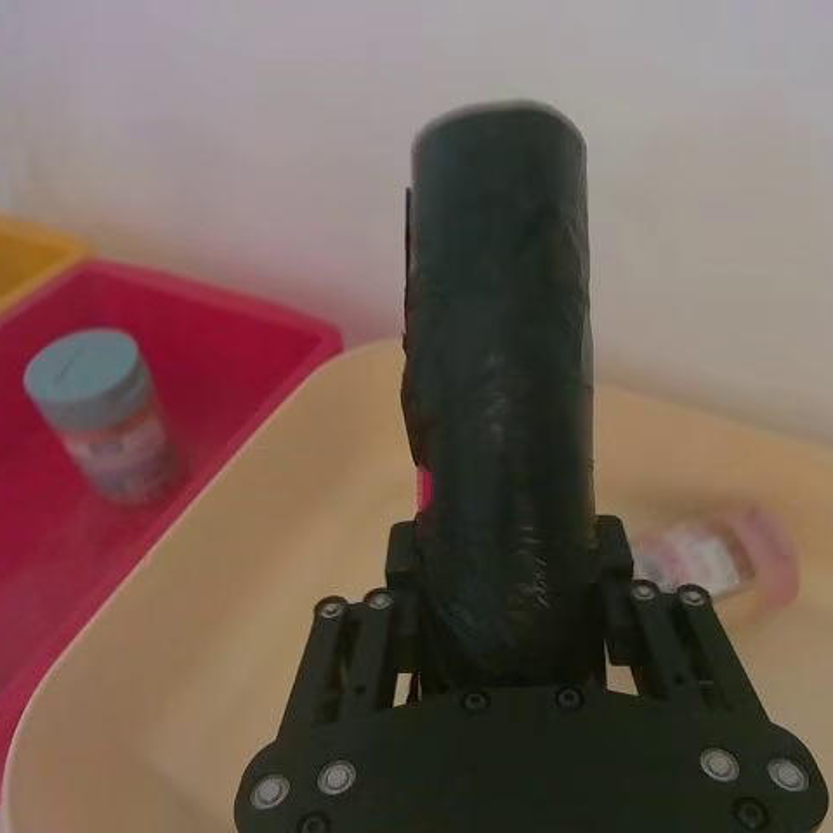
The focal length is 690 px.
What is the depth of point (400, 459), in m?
0.369
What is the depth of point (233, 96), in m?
0.348
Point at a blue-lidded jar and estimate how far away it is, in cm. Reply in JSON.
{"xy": [89, 382], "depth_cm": 29.9}
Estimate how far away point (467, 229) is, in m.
0.149
